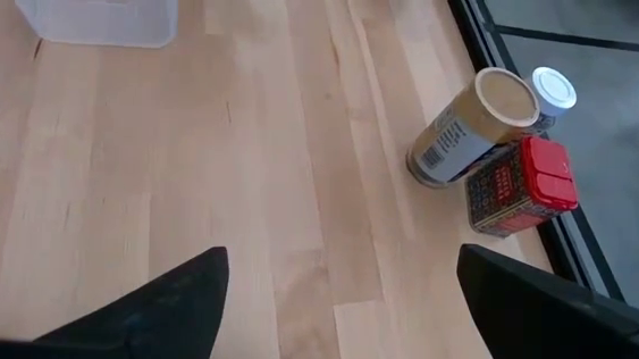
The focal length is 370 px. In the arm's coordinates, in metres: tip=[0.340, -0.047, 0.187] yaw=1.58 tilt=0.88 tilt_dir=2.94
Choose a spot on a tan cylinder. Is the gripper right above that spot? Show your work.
Tan cylinder: at (493, 108)
Where the gripper would land: (255, 348)
Error right in the image ≈ 0.162 m
Error up in the image ≈ 0.172 m
Image right, in the arm's axes = (cos(yaw), sin(yaw)) = (cos(1.58), sin(1.58)) = (-0.009, 1.000)
Image up, in the arm's axes = (-sin(yaw), cos(yaw)) = (-1.000, -0.009)
Move = error right × image right + error up × image up = 0.162 × (-0.009, 1.000) + 0.172 × (-1.000, -0.009) = (-0.173, 0.160) m
New position = tip + move = (0.340, -0.047) + (-0.173, 0.160) = (0.167, 0.113) m
Distance to move = √((-0.173)² + 0.160²) = 0.236 m
Lined up (within 0.02 m)? 0.236 ≥ 0.02, so no
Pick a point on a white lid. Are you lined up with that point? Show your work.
White lid: at (553, 89)
Where the gripper would land: (255, 348)
Error right in the image ≈ 0.231 m
Error up in the image ≈ 0.207 m
Image right, in the arm's axes = (cos(yaw), sin(yaw)) = (cos(1.58), sin(1.58)) = (-0.009, 1.000)
Image up, in the arm's axes = (-sin(yaw), cos(yaw)) = (-1.000, -0.009)
Move = error right × image right + error up × image up = 0.231 × (-0.009, 1.000) + 0.207 × (-1.000, -0.009) = (-0.209, 0.229) m
New position = tip + move = (0.340, -0.047) + (-0.209, 0.229) = (0.131, 0.182) m
Distance to move = √((-0.209)² + 0.229²) = 0.310 m
Lined up (within 0.02 m)? 0.310 ≥ 0.02, so no
